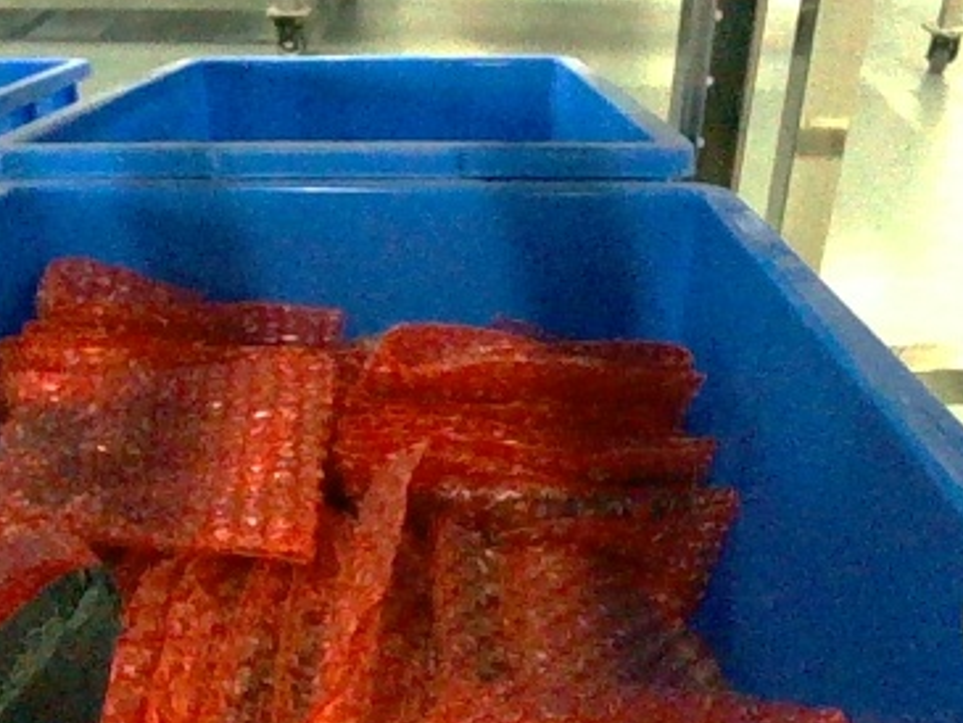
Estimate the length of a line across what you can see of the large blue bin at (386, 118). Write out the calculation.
True size: about 35.4 cm
Edge pixels: (43, 118), (658, 118)
Size in the image = 658 - 43 = 615 px
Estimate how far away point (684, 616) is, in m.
0.429
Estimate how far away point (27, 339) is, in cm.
45.7
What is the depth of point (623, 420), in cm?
43.3
